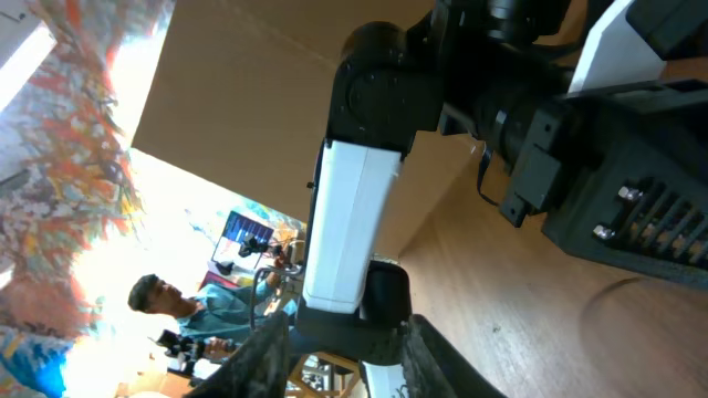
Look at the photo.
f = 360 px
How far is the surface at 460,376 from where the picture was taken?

6.2 cm

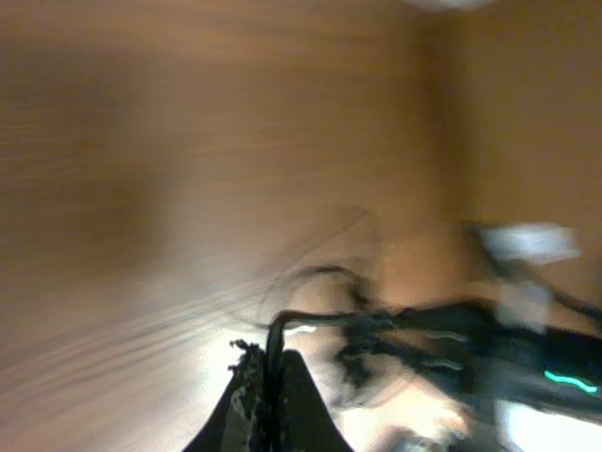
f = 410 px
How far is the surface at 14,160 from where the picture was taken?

29.1 cm

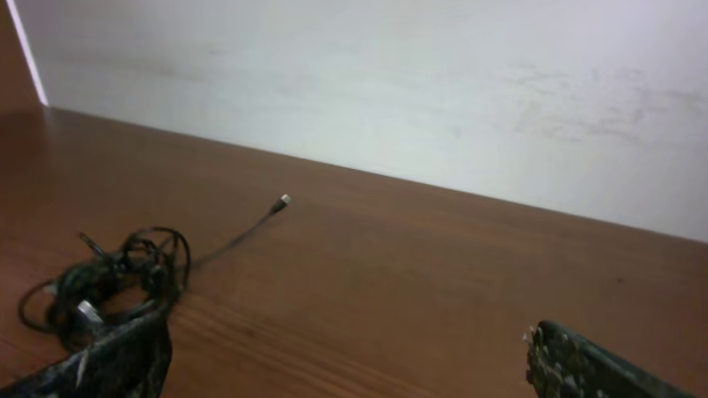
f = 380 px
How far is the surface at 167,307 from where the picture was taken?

34.0 cm

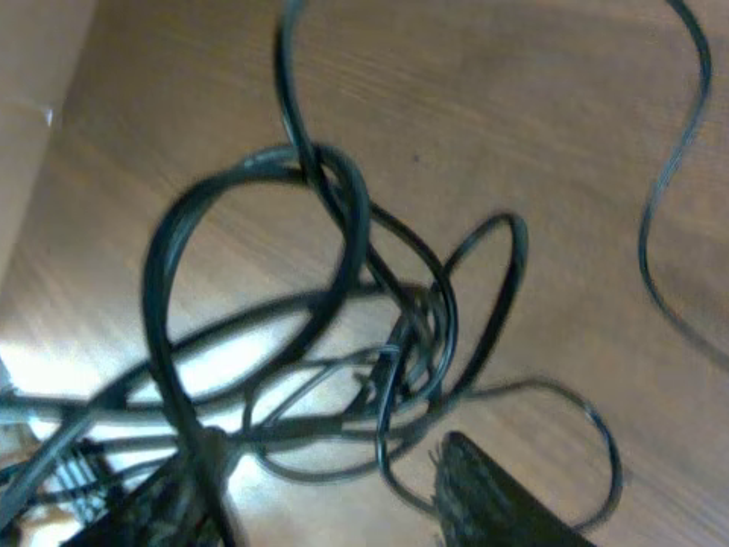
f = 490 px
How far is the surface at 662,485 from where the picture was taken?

28.4 cm

